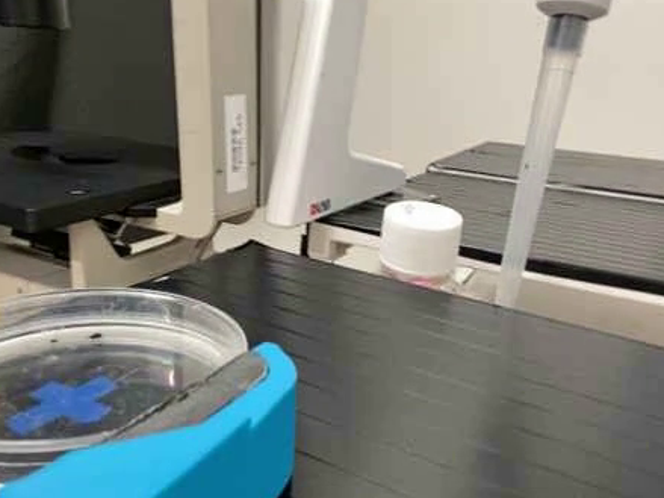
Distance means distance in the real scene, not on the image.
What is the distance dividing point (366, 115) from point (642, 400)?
41.46 inches

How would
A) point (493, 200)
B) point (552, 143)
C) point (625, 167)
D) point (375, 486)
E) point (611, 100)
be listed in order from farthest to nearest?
point (611, 100), point (625, 167), point (493, 200), point (552, 143), point (375, 486)

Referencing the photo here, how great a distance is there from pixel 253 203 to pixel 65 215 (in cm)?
10.1

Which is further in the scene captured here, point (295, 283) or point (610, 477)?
point (295, 283)

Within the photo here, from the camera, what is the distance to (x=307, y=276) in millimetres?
339

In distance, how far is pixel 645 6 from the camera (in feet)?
3.302

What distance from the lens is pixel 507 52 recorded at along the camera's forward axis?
1094 mm

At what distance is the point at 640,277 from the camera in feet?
1.185

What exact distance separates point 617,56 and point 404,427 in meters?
0.990

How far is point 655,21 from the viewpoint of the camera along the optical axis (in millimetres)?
1005

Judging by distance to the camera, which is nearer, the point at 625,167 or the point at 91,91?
the point at 625,167

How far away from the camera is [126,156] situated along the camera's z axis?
1.685ft

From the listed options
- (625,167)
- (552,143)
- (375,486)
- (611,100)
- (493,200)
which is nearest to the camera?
(375,486)

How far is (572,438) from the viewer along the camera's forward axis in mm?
203

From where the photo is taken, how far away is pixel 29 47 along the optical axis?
1117 mm

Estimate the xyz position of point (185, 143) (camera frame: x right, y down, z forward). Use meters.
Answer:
(-0.077, -0.055, 0.366)

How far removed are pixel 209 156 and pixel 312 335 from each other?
0.138 m

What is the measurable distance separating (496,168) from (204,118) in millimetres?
377

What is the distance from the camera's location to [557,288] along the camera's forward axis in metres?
0.373

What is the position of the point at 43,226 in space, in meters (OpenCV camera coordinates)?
(-0.144, -0.011, 0.350)

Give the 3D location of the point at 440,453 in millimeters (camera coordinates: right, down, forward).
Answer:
(31, 59, 192)

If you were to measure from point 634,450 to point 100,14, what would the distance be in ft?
3.945

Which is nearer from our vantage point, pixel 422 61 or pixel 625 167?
pixel 625 167
